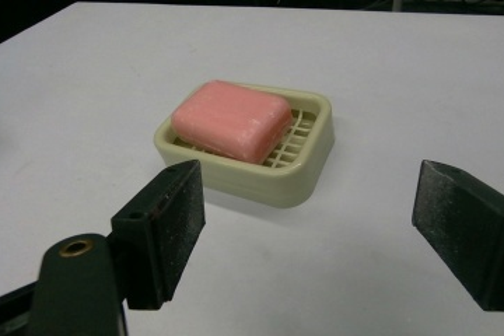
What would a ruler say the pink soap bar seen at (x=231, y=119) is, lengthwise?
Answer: 0.079 meters
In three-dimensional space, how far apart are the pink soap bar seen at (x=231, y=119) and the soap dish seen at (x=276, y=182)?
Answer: 0.054 meters
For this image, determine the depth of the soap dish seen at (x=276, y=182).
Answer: 0.188 meters
